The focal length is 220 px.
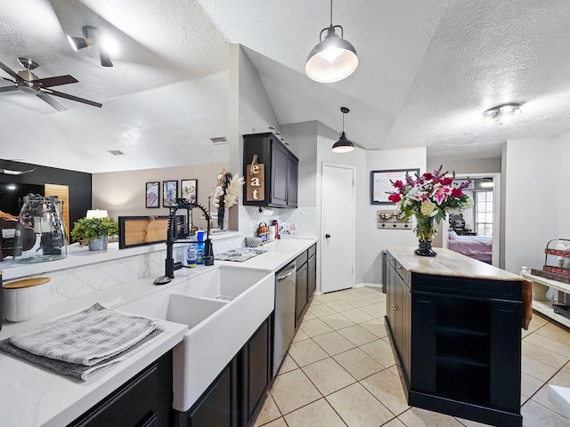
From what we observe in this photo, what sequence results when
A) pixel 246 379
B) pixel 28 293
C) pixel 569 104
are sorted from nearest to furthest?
1. pixel 28 293
2. pixel 246 379
3. pixel 569 104

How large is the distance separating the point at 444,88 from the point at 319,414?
9.65 feet

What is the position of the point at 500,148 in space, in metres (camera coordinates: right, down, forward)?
(3.87, -1.17, 4.00)

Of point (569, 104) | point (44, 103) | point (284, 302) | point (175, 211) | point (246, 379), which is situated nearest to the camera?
point (246, 379)

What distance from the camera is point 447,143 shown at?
12.4ft

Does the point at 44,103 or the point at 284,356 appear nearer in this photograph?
the point at 284,356

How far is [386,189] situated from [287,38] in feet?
9.31

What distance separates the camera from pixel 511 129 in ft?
10.4

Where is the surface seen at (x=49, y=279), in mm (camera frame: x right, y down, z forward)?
(-913, 257, 866)

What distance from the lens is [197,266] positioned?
5.30ft

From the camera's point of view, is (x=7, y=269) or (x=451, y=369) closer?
(x=7, y=269)

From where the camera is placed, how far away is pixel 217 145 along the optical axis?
4664 mm

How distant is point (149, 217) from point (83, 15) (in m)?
2.28

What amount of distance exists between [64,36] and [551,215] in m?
6.80

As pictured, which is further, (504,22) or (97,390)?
(504,22)

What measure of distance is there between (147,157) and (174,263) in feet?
16.1

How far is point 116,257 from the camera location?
1.15 meters

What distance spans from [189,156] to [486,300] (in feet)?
17.5

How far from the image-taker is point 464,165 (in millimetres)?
4750

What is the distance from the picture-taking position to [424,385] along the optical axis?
1.52 metres

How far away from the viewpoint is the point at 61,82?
95.7 inches

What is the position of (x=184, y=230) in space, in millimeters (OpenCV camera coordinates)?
(-707, 123, 1578)

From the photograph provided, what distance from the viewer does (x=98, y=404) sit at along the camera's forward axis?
528mm
